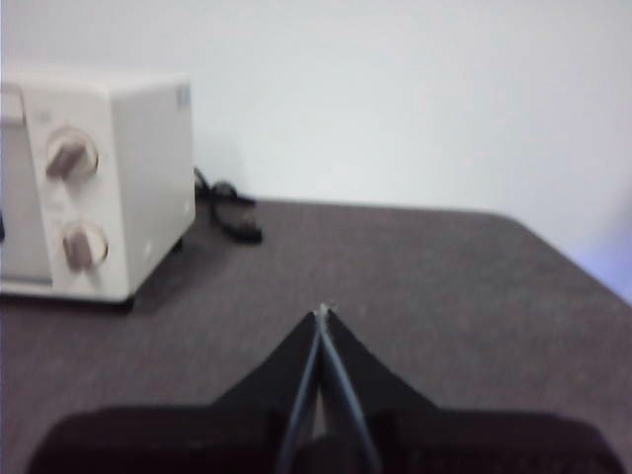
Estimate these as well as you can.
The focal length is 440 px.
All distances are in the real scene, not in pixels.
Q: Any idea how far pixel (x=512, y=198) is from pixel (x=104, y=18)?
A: About 71.8 centimeters
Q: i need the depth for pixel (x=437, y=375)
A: About 37.2 centimeters
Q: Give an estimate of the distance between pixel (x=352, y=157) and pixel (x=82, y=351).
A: About 51.8 centimeters
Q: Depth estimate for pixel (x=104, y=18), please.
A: About 65.2 centimeters
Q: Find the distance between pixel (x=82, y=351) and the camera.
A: About 36.0 centimeters
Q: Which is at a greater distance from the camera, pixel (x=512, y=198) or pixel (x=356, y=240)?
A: Pixel (x=512, y=198)
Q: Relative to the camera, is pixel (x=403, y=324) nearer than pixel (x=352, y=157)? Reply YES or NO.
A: YES
